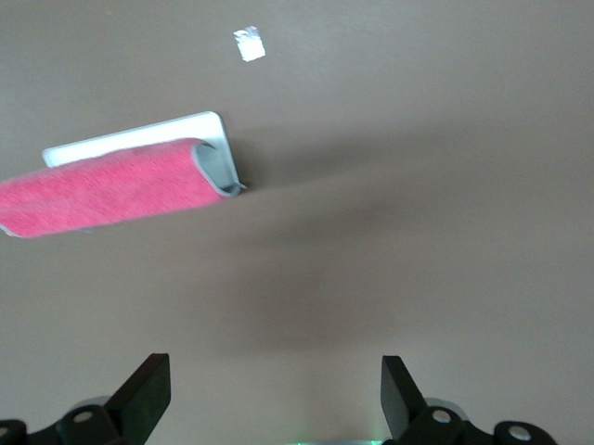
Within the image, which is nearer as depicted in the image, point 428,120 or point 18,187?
point 18,187

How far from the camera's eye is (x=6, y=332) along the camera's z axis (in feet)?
1.898

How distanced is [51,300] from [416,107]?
0.592 metres

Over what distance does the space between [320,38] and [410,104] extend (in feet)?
0.412

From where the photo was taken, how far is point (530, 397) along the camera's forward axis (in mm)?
551

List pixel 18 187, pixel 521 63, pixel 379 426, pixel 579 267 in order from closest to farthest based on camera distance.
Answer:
pixel 18 187, pixel 521 63, pixel 579 267, pixel 379 426

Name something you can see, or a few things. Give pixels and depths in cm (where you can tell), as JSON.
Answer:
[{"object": "small shiny scrap", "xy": [249, 44], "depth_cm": 40.2}, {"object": "small white tray", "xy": [139, 140]}, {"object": "magenta-pink cloth", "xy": [102, 185], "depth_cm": 33.4}]

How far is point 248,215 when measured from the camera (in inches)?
18.73

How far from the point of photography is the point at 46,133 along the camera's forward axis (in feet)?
1.492

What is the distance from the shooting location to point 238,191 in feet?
1.522

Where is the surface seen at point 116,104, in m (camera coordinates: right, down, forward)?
(-0.224, -0.149, 0.436)

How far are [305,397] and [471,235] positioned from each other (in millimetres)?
363

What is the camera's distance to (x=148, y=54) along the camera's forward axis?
0.413 meters

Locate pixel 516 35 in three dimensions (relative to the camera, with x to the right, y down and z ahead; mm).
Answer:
(231, -204, 381)

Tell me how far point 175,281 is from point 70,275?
0.163 metres

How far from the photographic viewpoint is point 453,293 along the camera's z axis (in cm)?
49.6

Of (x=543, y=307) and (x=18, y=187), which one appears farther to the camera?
(x=543, y=307)

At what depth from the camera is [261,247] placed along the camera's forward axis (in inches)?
19.34
